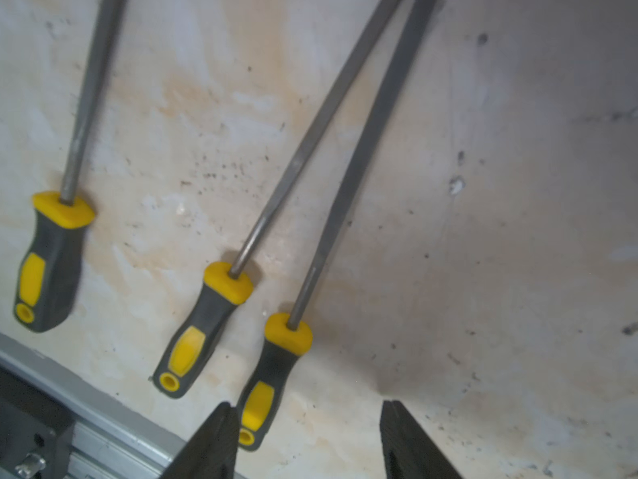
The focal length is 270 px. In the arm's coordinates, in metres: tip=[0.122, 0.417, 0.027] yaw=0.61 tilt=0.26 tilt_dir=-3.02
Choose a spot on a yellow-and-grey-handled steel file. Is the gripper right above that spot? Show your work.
Yellow-and-grey-handled steel file: pixel (277, 364)
Going straight down, the gripper lands at: (320, 373)
Error right in the image ≈ -0.013 m
Error up in the image ≈ 0.011 m
Image right, in the arm's axes = (cos(yaw), sin(yaw)) = (cos(0.61), sin(0.61)) = (0.820, 0.573)
Image up, in the arm's axes = (-sin(yaw), cos(yaw)) = (-0.573, 0.820)
Move = error right × image right + error up × image up = -0.013 × (0.820, 0.573) + 0.011 × (-0.573, 0.820) = (-0.017, 0.002) m
Target = tip + move = (0.122, 0.417) + (-0.017, 0.002) = (0.105, 0.419) m
Length of the move = √((-0.017)² + 0.002²) = 0.017 m
Lined up (within 0.02 m)? 0.017 < 0.02, so yes
